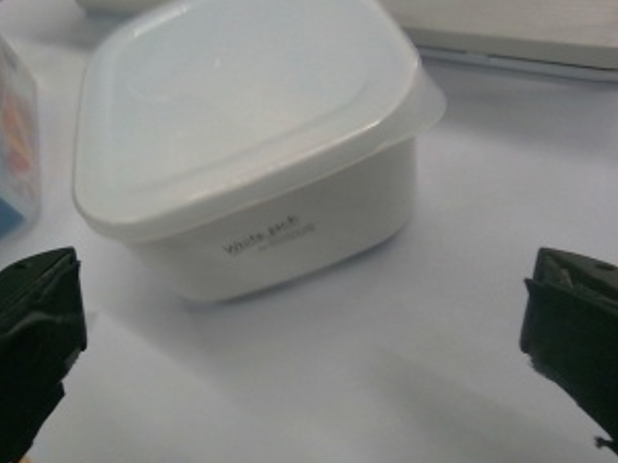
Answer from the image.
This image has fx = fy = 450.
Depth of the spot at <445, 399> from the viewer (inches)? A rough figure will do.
The depth is 6 in.
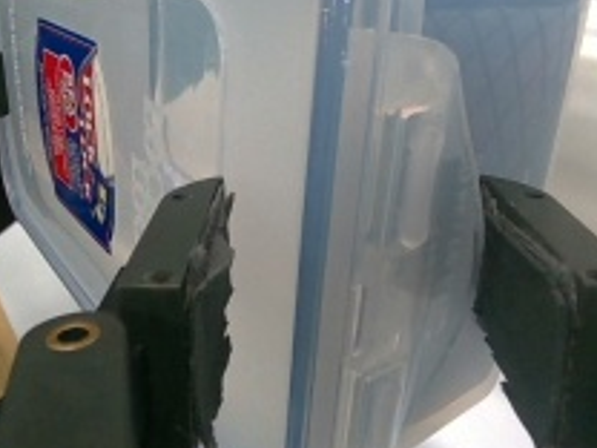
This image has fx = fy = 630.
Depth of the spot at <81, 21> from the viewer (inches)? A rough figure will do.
The depth is 7 in.
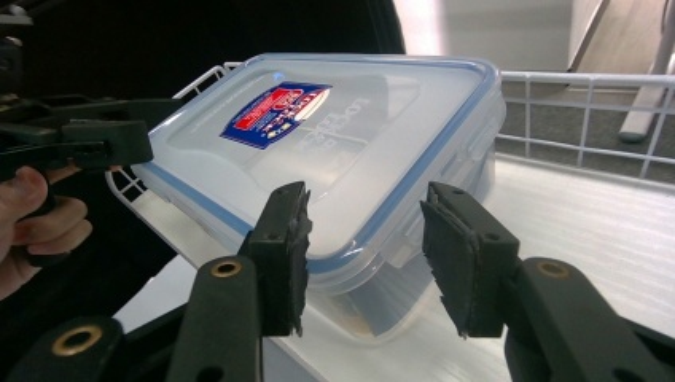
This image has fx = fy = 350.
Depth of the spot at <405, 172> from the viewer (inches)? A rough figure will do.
The depth is 5 in.
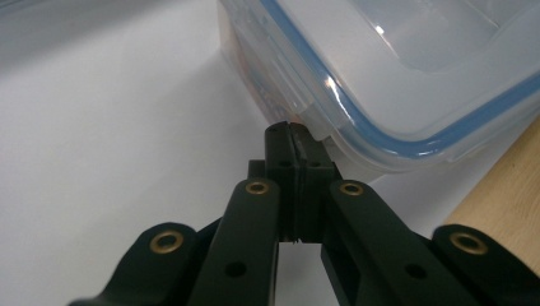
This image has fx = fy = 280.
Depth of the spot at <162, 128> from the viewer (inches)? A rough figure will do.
The depth is 5 in.
